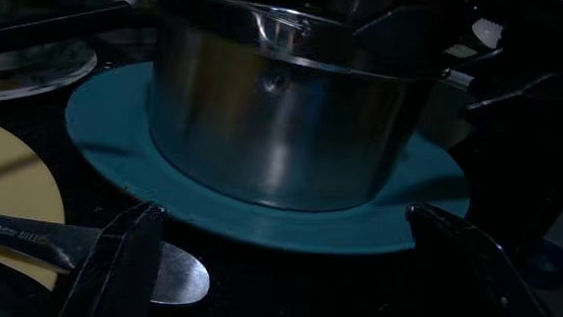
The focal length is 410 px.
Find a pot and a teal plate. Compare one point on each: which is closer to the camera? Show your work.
Pot: pixel (275, 109), depth ~ 16.7 cm
Teal plate: pixel (107, 121), depth ~ 21.0 cm
Comparison: 16.7 < 21.0
Closer to the camera: pot
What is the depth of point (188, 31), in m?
0.173
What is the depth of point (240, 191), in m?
0.186
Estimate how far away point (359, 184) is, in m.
0.193
